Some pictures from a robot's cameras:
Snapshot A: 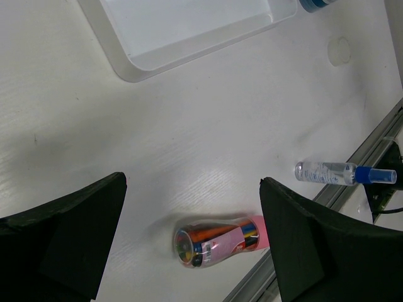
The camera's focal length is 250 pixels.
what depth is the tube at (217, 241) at 0.257 m.
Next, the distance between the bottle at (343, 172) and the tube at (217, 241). 0.206 m.
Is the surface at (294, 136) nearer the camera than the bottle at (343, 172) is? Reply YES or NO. NO.
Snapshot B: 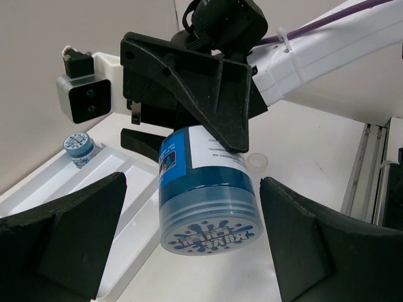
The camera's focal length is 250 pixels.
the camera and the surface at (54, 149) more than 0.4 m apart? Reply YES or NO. YES.
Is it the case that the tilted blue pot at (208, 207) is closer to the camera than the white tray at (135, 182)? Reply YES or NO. YES.
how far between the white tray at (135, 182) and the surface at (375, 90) 0.690 m.
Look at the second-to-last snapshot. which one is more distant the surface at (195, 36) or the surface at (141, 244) The surface at (195, 36).
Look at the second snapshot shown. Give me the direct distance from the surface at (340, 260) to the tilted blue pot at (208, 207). 0.077 m.
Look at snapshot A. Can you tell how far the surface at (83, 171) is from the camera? 0.225 m.
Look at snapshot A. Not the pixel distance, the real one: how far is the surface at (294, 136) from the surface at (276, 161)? 0.062 m.
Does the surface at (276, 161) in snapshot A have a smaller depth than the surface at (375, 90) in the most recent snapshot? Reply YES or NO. YES.
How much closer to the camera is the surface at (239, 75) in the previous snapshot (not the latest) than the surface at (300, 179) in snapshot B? 0.239 m.
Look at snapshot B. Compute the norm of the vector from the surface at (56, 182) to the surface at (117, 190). 0.566 m.
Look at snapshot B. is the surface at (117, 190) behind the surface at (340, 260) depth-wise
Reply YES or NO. YES.
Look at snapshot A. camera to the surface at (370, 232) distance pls 0.064 m.
